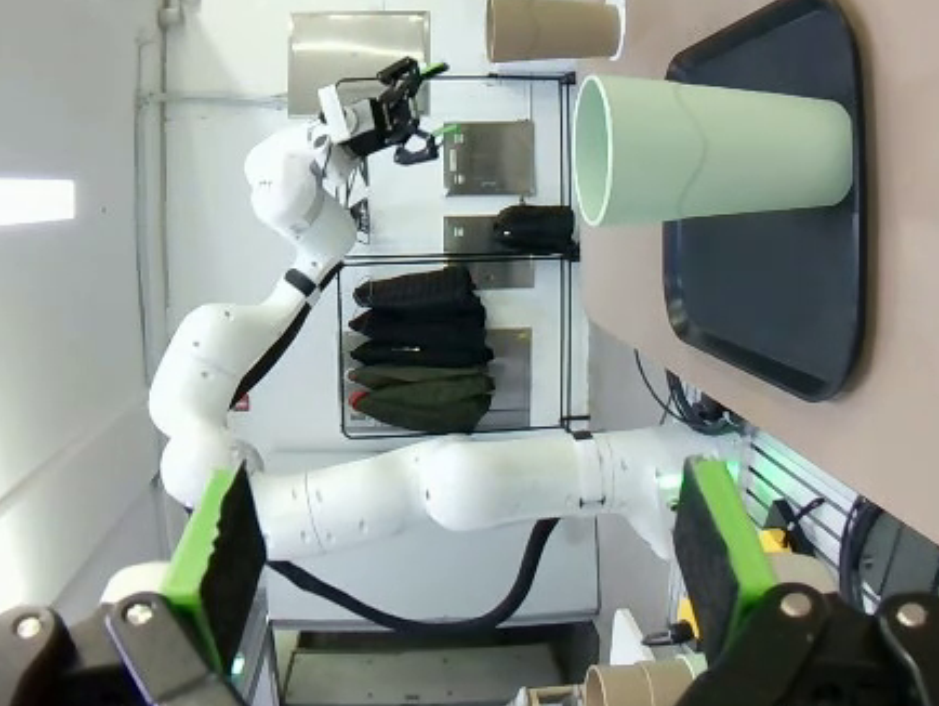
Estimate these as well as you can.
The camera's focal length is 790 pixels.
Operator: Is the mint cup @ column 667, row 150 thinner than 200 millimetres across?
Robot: yes
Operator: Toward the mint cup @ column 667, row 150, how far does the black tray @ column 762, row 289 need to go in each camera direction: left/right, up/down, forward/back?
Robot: 119 millimetres left, 79 millimetres up, 154 millimetres back
